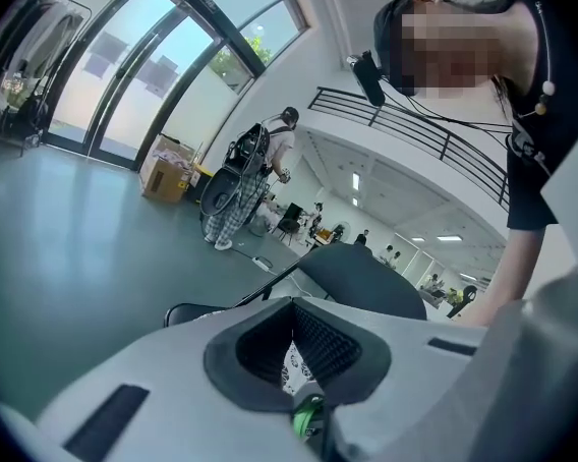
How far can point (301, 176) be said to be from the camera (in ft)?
16.553

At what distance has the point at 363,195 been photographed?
5.265m

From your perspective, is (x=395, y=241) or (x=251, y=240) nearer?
(x=251, y=240)

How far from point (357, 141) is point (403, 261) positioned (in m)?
5.584

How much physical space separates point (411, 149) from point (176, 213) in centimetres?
370.5

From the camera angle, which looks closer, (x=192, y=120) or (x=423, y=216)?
(x=192, y=120)

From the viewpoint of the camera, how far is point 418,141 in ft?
6.951

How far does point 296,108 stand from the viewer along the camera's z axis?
2.907 m

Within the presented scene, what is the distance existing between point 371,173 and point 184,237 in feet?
13.861

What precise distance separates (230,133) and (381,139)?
268.4 centimetres

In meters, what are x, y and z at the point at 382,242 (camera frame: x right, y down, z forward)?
(3.766, 0.506, 5.695)

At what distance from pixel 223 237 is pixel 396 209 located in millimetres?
5112

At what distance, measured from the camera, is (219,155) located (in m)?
2.363

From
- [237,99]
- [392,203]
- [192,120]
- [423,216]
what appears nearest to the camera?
[192,120]

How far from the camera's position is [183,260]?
3.512ft

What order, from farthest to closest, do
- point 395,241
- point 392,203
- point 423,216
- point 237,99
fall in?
point 395,241 → point 392,203 → point 423,216 → point 237,99

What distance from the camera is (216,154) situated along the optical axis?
230.9 cm

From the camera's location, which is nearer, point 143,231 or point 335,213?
point 143,231

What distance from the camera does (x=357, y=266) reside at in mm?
442

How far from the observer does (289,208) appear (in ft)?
17.101

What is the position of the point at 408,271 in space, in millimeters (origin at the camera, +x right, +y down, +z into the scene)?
(5065, 1764, 5520)

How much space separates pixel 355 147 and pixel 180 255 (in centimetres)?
319.0

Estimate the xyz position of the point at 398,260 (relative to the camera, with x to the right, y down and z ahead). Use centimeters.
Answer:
(460.7, 127.1, 568.7)
